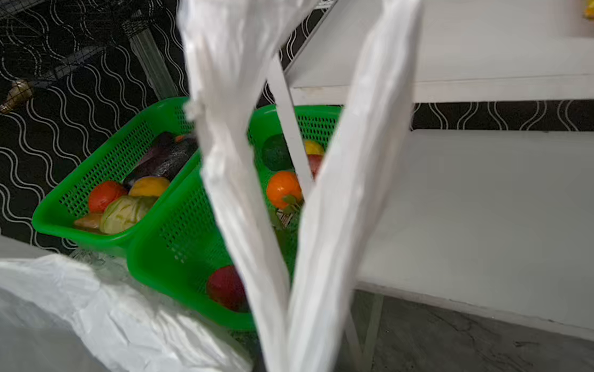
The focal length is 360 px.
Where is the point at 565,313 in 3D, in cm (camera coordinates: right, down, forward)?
(17.6, 7.5, 25.5)

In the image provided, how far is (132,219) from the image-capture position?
1.845 ft

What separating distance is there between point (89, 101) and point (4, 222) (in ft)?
0.82

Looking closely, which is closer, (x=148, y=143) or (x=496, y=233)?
(x=496, y=233)

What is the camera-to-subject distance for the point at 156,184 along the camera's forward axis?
643 mm

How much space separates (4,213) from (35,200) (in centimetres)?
5.0

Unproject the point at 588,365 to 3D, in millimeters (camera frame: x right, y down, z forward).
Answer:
(277, 155, 380)

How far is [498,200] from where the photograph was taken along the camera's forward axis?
12.85 inches

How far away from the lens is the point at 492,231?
308mm

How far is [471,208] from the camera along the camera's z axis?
1.075 feet

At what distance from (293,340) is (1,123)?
737 mm

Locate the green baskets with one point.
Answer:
(182,247)

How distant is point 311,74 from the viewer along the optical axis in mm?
206

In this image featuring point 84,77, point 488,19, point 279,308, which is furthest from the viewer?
point 84,77

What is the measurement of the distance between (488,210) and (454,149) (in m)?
0.08

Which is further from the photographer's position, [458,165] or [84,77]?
[84,77]

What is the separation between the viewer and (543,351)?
1.297ft

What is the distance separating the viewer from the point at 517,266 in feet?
0.93
